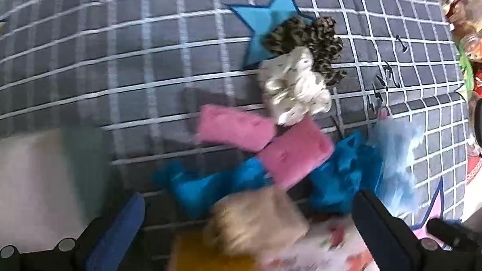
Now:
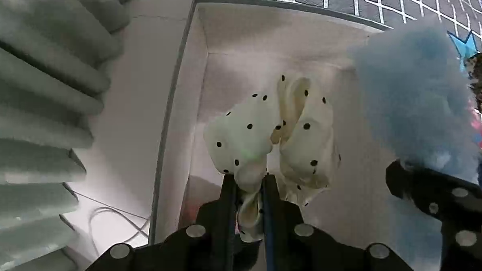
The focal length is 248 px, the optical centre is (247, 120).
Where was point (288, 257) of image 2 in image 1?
on the gripper
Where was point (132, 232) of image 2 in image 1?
hidden
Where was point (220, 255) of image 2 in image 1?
on the gripper
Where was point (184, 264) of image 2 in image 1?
on the gripper
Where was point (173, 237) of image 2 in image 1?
on the gripper
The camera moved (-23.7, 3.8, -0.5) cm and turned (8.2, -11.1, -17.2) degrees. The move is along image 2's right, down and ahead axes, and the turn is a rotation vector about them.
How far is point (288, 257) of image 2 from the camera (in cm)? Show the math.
Match in image 1: it moves with the camera, so can't triangulate
Estimated depth ≈ 7.1 cm
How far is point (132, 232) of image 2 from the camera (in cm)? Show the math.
Match in image 1: hidden, so can't triangulate
Estimated depth ≈ 72.6 cm
